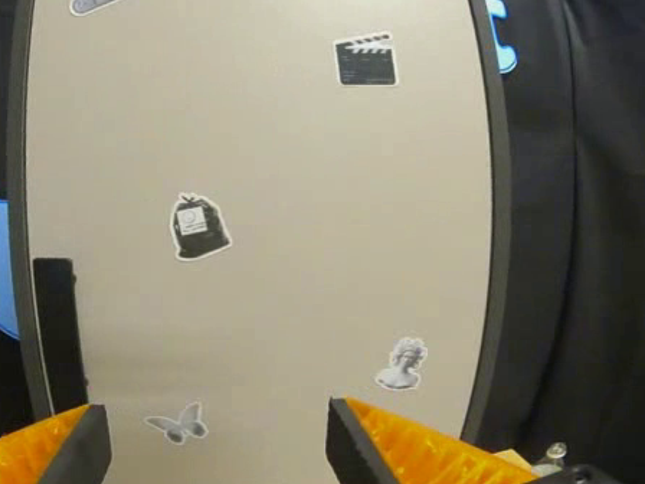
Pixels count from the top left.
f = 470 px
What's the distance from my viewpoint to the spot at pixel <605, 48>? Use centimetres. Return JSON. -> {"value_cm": 90.5}
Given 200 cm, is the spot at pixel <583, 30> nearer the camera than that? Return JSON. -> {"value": true}
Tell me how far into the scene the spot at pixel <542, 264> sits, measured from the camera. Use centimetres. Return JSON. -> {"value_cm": 103.5}
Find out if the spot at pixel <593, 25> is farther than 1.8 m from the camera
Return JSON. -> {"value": false}
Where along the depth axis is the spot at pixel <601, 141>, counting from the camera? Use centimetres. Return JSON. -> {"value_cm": 96.8}
